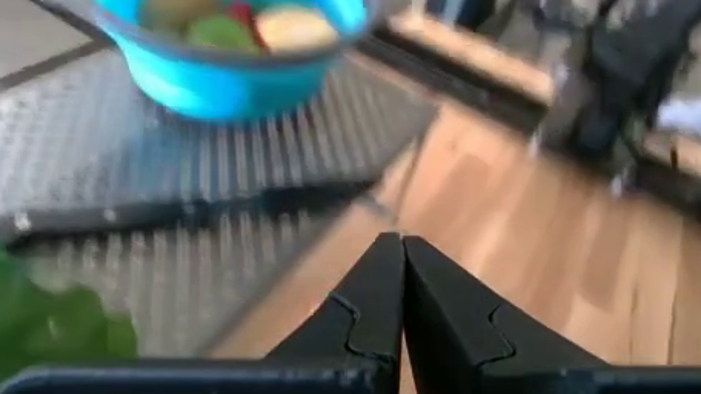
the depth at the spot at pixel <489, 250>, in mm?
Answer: about 492 mm
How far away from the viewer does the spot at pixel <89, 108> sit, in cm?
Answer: about 32.7 cm
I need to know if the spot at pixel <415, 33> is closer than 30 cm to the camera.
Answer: no
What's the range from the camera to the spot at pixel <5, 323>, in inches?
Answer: about 6.3 in
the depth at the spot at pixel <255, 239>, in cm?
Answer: about 28.2 cm
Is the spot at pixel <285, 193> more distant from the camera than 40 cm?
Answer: no
